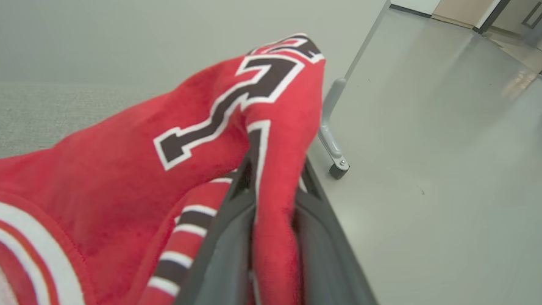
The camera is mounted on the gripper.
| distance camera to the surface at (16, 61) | 56 cm |
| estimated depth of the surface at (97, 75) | 63 cm |
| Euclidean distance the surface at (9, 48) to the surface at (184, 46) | 33 cm |
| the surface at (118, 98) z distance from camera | 34 cm |
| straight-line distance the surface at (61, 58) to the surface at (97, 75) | 7 cm |
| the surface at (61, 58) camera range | 59 cm |
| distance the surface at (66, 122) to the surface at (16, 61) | 43 cm |
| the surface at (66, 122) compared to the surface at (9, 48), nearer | The surface at (66, 122) |
